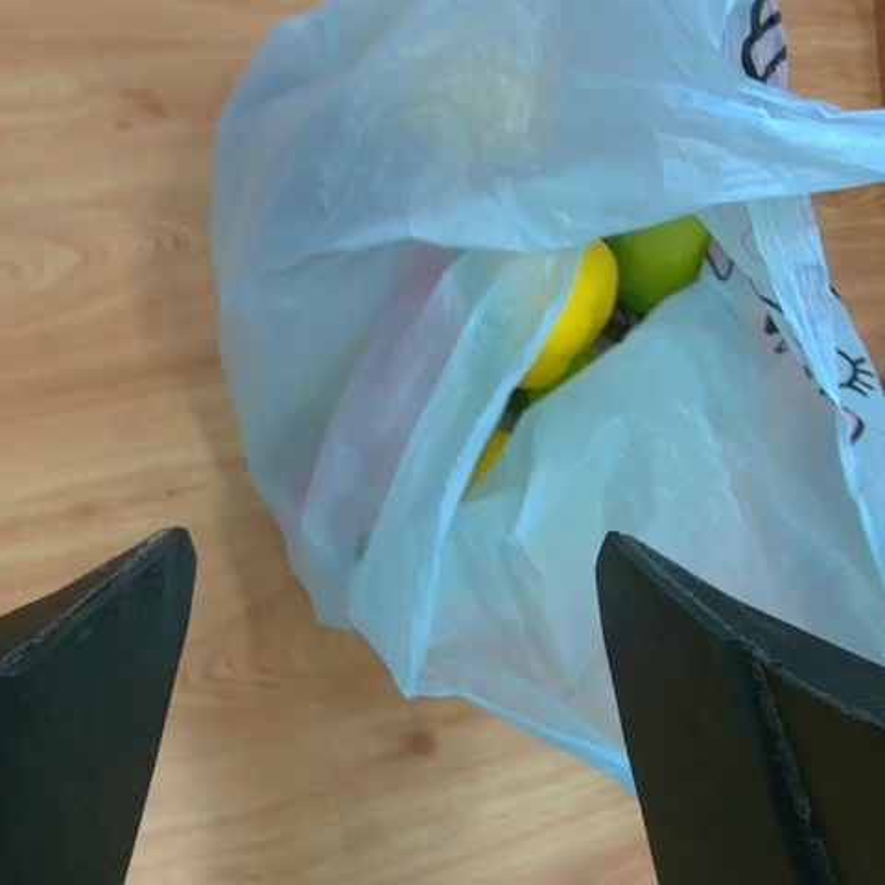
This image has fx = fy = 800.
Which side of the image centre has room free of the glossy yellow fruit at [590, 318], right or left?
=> Left
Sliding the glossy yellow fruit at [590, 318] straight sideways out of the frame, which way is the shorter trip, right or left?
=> Right
